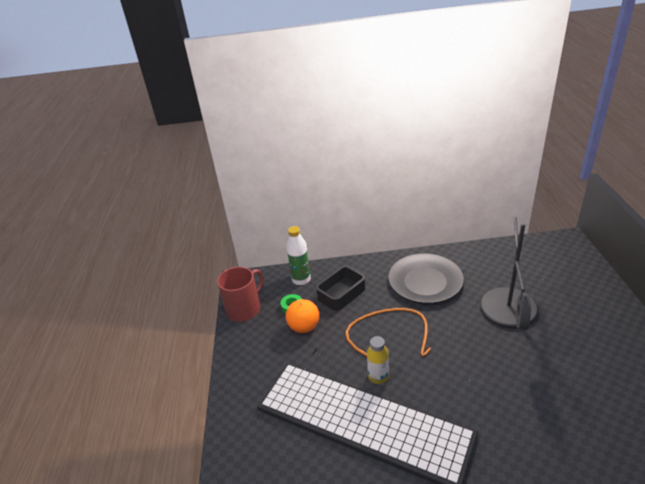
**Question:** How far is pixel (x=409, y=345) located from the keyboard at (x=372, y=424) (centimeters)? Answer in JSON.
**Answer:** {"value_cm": 23.8}

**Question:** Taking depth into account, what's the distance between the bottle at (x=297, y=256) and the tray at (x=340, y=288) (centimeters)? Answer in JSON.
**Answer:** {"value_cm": 14.4}

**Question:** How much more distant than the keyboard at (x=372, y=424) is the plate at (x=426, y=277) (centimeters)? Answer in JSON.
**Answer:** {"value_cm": 34.9}

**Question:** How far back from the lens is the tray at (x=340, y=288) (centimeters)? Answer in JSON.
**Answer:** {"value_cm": 138.8}

